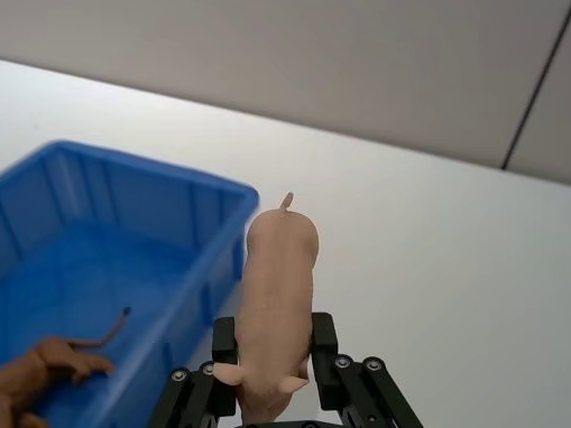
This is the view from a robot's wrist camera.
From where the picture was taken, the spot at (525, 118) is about 17.3 inches away.
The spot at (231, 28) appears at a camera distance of 19.7 inches.
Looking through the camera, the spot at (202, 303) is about 10.4 inches away.
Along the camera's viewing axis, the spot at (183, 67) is 21.5 inches out.
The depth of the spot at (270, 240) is 6.7 inches.
